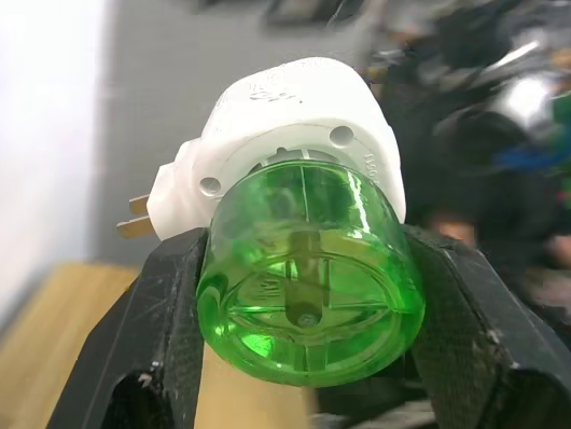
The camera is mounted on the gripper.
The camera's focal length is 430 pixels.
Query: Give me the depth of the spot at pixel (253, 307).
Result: Looks like 8.0 cm.
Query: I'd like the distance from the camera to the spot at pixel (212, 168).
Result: I'd estimate 10.1 cm.
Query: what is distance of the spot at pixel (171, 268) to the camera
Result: About 7.4 cm.
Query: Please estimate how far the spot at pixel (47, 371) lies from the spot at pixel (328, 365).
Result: Close to 36.3 cm.
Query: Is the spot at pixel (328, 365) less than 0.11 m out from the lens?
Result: yes
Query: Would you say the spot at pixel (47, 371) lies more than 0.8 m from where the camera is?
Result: no
